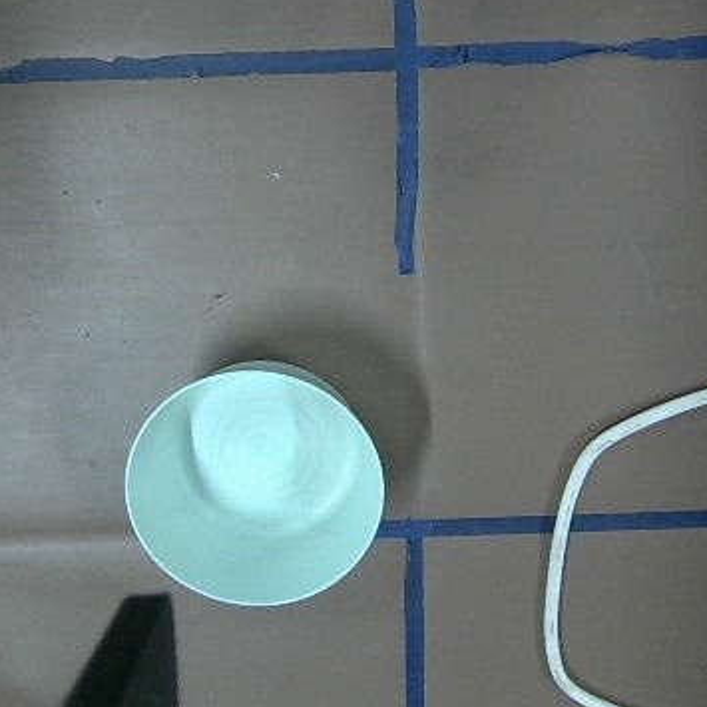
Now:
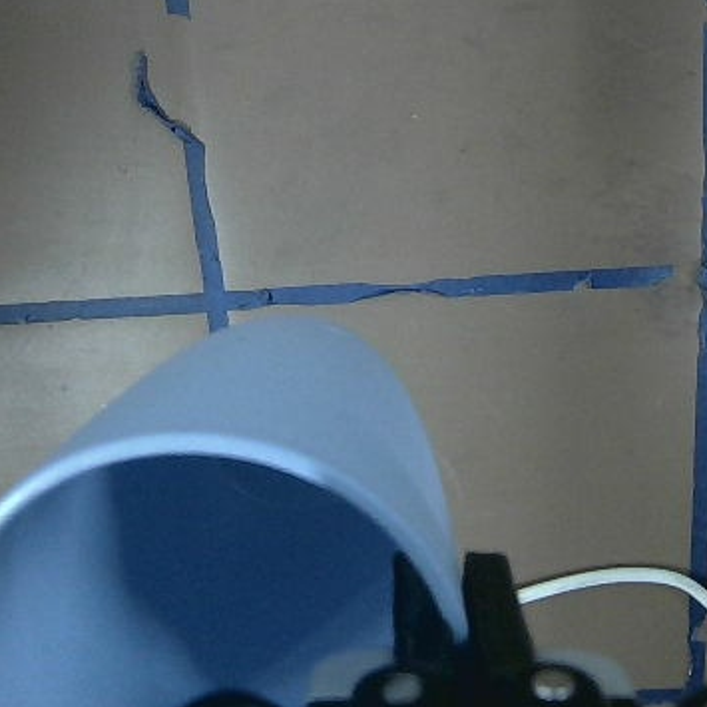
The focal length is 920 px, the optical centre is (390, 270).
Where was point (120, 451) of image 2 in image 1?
moved
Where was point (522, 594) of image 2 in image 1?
[703, 396]
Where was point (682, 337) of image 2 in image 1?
out of view
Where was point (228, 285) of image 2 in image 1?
[421, 39]
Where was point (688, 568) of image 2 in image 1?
out of view
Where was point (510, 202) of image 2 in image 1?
out of view
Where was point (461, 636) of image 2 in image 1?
on the gripper
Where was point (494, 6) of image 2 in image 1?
out of view
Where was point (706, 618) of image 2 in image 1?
out of view
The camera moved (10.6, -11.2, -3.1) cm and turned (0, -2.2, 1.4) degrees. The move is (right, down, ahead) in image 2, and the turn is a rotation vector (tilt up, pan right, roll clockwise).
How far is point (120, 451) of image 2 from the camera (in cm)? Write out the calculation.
Same point in image 1: it moved, so can't triangulate
Depth: about 12.8 cm
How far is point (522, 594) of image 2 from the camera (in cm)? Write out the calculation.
Same point in image 1: (703, 396)
Lens distortion: small
Without the rotation = (703, 396) rotated by (0, 2.2, -1.4) degrees = (746, 390)
Parallax in x = 746 - 522 = 224 px
Pixels from centre = 746 - 390 = 356 px
Depth = (focal length * move right - pixels from centre * move ahead) / parallax = (920 * 10.6 - 356 * (-3.1)) / 224 = (9752 - (-1103.6)) / 224 = 10855.6 / 224 = 48.5 cm
